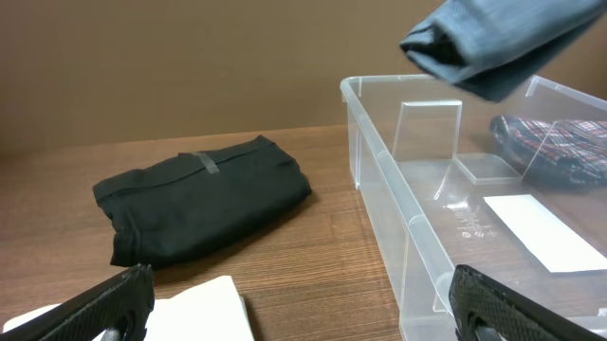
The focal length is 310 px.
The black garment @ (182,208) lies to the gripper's left.
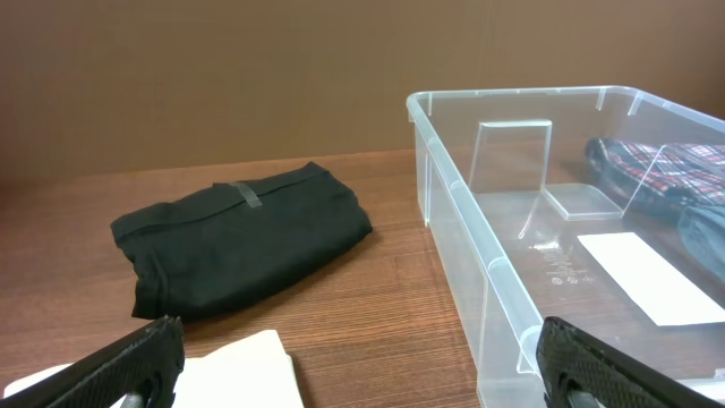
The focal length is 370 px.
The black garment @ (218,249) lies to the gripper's left.
